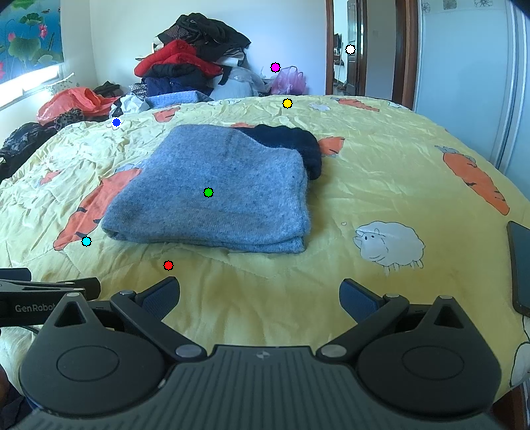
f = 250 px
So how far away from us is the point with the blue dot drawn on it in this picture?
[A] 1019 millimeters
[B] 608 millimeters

B

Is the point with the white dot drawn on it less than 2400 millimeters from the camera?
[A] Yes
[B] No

B

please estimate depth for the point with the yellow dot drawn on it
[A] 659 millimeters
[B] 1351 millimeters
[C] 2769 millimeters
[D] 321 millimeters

A

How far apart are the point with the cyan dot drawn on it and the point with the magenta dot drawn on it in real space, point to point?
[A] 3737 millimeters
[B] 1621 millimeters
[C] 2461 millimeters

C

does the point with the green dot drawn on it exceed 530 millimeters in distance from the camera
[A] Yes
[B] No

B

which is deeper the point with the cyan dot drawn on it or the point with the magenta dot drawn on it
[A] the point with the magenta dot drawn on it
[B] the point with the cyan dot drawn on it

A

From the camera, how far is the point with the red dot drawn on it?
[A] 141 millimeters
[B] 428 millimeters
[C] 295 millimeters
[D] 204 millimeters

D

